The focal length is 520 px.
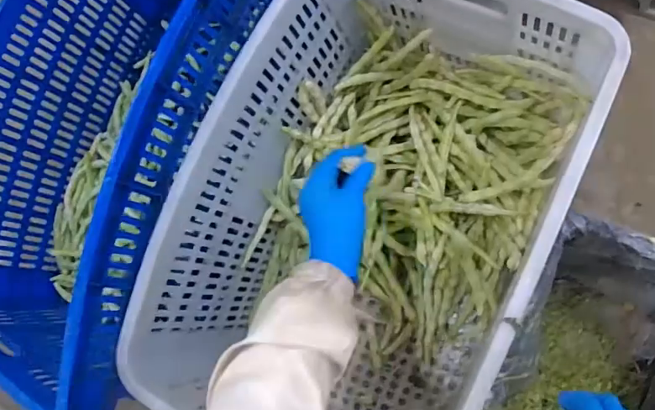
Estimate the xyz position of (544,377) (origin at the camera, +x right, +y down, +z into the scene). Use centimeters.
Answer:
(28.3, 23.0, 61.4)

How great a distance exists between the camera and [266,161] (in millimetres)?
686

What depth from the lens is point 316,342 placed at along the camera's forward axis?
41.4 cm

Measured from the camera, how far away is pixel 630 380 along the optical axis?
59.5cm

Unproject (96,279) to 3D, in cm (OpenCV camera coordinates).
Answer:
(-24.6, 6.6, 49.7)

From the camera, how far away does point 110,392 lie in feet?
1.724

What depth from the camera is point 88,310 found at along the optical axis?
0.489m

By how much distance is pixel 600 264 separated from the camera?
555mm

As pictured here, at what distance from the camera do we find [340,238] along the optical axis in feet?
1.526

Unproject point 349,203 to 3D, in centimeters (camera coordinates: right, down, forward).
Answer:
(2.1, -0.1, 48.6)

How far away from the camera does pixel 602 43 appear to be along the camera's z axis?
464mm

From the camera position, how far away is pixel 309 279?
452 millimetres
